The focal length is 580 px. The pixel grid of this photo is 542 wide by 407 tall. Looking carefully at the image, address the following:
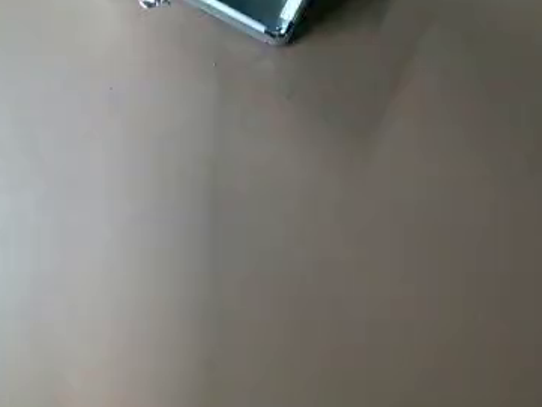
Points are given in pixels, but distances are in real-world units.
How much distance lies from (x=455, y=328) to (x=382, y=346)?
87mm

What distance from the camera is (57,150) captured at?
642mm

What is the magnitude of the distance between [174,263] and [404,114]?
30.2 cm

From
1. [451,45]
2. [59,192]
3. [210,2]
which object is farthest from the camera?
[59,192]

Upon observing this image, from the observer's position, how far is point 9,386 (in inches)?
27.27

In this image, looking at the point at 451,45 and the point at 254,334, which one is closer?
the point at 451,45

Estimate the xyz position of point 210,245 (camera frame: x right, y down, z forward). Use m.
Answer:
(-0.068, 0.048, 0.655)

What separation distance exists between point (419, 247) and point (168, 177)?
0.947ft

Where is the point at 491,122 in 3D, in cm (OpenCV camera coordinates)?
(23.5, -8.6, 62.2)

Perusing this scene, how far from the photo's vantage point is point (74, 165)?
2.114ft

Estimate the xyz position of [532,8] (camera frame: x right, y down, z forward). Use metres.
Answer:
(0.268, -0.200, 0.602)

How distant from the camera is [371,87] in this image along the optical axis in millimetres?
620

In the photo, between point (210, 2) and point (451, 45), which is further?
point (451, 45)

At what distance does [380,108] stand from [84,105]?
0.318 meters

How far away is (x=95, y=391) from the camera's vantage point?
27.17 inches

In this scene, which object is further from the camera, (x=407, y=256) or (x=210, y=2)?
(x=407, y=256)

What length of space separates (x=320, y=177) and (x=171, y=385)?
11.93 inches

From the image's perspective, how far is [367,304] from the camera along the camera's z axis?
2.168ft

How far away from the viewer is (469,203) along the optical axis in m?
0.638

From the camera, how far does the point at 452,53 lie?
0.611m

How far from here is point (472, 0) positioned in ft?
1.976

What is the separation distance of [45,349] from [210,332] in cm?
19.9

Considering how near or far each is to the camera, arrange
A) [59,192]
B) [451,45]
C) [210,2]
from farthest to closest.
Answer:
1. [59,192]
2. [451,45]
3. [210,2]
